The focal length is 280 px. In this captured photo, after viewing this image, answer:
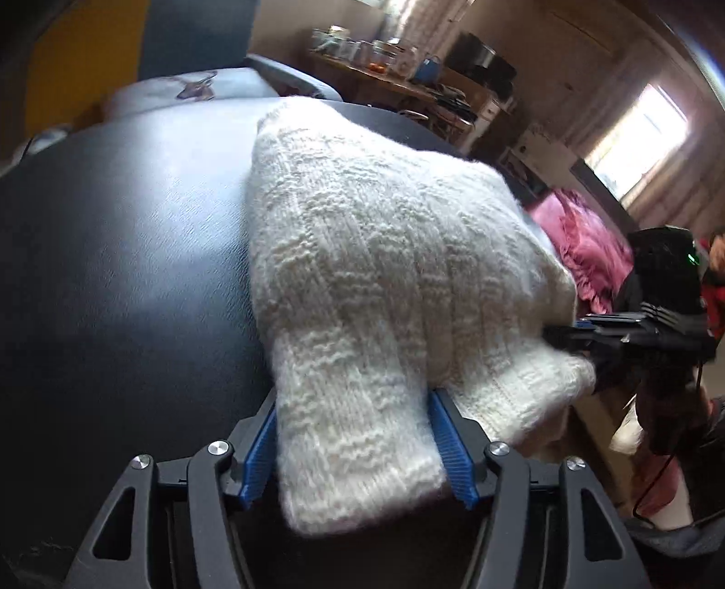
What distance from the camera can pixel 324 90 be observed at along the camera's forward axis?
0.58m

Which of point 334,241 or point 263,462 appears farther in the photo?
point 334,241

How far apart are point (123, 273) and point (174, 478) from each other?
0.498ft

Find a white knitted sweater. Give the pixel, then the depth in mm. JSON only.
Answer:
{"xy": [386, 255], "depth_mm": 105}

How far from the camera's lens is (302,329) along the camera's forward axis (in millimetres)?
99

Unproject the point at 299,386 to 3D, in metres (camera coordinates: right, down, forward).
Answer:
(-0.022, 0.032, 0.092)

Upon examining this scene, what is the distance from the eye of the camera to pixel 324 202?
0.353 feet

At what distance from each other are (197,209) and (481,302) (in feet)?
0.70

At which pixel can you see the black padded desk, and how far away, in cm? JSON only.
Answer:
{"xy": [126, 255], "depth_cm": 14.5}

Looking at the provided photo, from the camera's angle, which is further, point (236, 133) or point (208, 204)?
point (236, 133)

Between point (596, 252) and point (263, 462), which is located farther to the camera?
point (596, 252)

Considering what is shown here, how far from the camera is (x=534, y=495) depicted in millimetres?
57

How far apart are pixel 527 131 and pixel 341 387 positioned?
302.1cm

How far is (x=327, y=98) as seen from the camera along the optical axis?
1.868 feet

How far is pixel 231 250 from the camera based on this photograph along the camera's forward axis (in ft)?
0.60

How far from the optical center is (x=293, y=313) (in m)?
0.10

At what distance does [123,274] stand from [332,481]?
0.18 m

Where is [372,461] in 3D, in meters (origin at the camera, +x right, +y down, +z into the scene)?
(0.004, 0.057, 0.084)

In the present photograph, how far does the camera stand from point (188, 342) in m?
0.14
